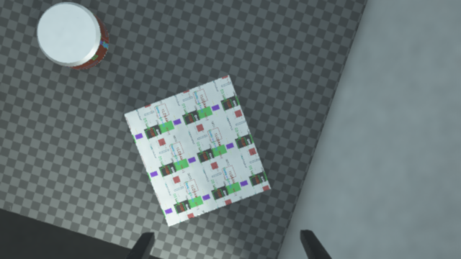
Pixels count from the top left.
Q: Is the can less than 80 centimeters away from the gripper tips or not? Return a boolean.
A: true
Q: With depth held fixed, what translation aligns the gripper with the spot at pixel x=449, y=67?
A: right by 16.8 centimeters / up by 7.5 centimeters
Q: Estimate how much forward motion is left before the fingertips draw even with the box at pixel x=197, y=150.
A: 23.8 centimeters
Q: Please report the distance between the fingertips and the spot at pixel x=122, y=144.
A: 32.8 centimeters
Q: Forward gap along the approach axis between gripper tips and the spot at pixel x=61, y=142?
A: 28.7 centimeters
